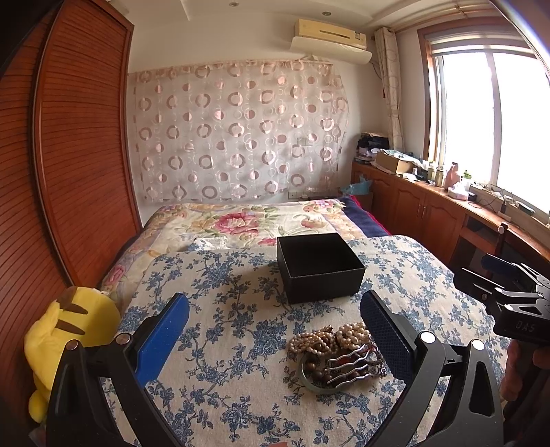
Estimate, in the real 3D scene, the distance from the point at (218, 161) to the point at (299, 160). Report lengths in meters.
Roughly 0.848m in a straight line.
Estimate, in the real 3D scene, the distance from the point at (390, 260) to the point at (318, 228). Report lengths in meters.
Roughly 0.792m in a straight line.
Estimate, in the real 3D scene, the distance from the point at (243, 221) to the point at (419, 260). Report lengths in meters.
Roughly 1.043m in a straight line.
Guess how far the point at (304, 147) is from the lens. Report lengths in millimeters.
The point at (304, 147) sits about 2079mm away.
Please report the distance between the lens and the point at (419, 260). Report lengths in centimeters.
Around 42.5cm.
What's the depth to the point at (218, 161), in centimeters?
200.0cm.
